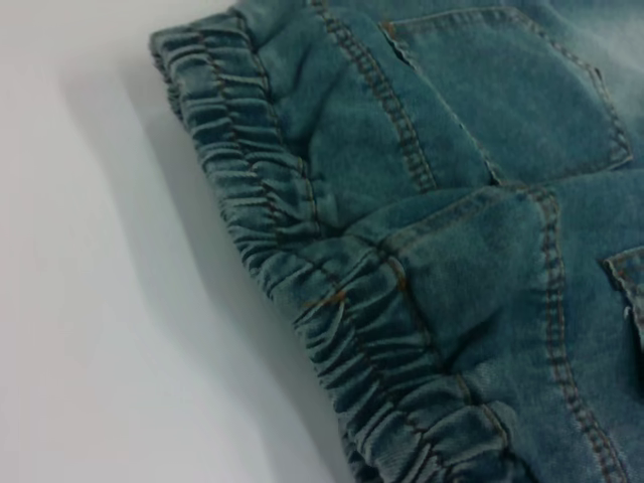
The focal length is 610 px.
**Question:** So which is further, the spot at pixel (449,62) or the spot at pixel (82,299)?
**Answer:** The spot at pixel (449,62)

**Question:** Tell me the distance from the viewpoint to the spot at pixel (272,344).
**Answer:** 23.1 cm

**Question:** Between the spot at pixel (65,359) and the spot at pixel (611,126), which is nearer the lens?
**Answer:** The spot at pixel (65,359)

**Question:** Let me know the depth of the spot at pixel (125,442).
**Answer:** 19.8 cm

**Question:** From this vantage point, how far off is the spot at pixel (74,299)?
**Answer:** 21.6 cm

**Question:** Taking depth into account, what's the distance between the spot at pixel (65,359) and the spot at pixel (82,299)?
**Answer:** 2.2 cm

